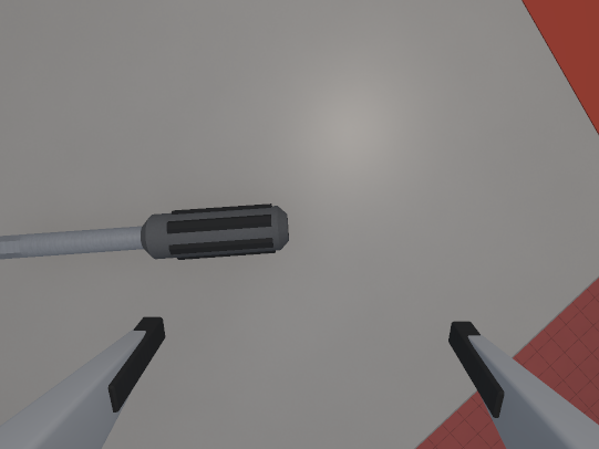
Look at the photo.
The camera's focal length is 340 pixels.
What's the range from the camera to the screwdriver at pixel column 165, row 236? about 111 mm
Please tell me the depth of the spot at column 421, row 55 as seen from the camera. about 126 mm
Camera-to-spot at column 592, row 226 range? about 127 mm
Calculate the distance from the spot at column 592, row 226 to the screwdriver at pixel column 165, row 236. about 155 mm
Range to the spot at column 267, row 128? about 126 mm
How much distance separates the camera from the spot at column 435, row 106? about 126 mm
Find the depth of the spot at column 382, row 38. about 126 mm
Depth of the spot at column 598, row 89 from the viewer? about 126 mm
